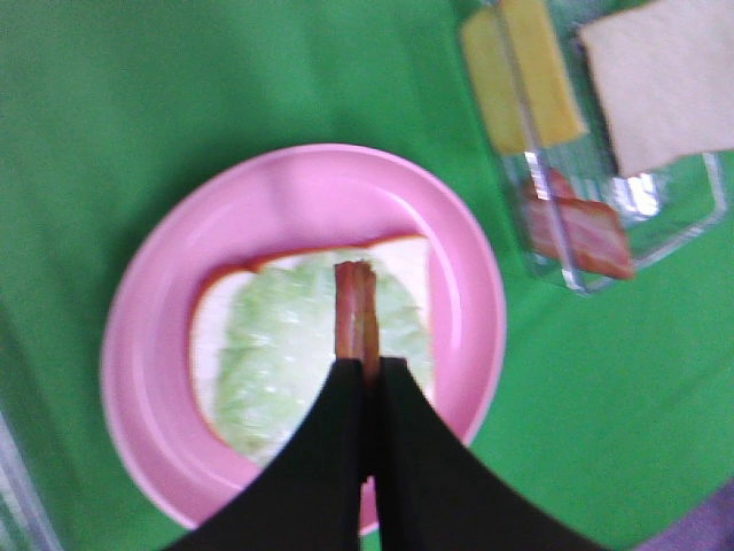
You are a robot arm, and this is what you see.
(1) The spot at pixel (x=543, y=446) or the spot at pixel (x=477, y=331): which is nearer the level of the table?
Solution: It's the spot at pixel (x=543, y=446).
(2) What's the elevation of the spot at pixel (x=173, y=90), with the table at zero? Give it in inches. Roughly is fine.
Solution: It's 0 in up.
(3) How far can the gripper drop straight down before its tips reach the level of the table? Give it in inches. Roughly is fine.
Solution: The tips are 8 in up.
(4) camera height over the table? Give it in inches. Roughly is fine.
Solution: The camera is at 12 in.
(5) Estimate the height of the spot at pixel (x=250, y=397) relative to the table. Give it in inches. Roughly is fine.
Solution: It's 1 in up.
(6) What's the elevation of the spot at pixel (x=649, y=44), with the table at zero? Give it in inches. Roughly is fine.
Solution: Its height is 2 in.
